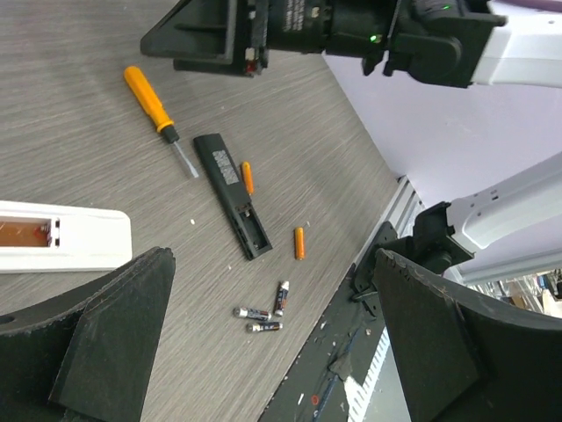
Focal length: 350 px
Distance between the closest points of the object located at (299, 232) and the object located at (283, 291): 1.7 inches
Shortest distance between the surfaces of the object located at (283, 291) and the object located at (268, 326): 0.4 inches
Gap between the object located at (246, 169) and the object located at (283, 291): 4.4 inches
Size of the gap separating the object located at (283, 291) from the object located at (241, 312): 0.5 inches
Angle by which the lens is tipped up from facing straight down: 50°
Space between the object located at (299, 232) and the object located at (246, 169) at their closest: 3.1 inches
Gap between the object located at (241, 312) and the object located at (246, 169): 5.3 inches
